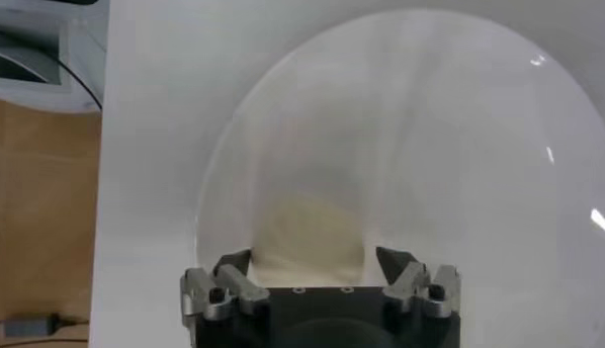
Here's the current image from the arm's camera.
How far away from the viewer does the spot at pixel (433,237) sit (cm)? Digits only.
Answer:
25.3
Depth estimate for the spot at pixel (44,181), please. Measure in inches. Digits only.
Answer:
37.6
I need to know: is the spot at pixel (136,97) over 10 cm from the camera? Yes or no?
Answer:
Yes
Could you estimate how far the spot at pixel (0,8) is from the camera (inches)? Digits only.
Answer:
27.0
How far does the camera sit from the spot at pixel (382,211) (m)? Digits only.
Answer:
0.248
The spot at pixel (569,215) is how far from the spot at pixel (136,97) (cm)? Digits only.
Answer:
33.1
